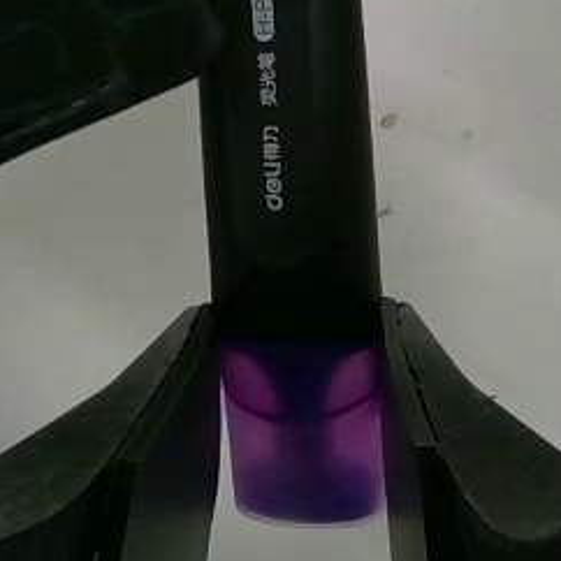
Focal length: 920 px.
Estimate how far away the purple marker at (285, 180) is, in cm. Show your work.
Physical size ≈ 2.5 cm
Opposite edges: (207, 185), (372, 176)
Size in pixels = √((372 − 207)² + (185 − 176)²) = 165 px
Depth = focal length × physical size / size in pixels = 920 × 2.5 / 165 = 13.9 cm
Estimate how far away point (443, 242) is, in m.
0.26
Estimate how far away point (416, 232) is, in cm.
26.6
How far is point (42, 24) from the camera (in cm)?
10.6
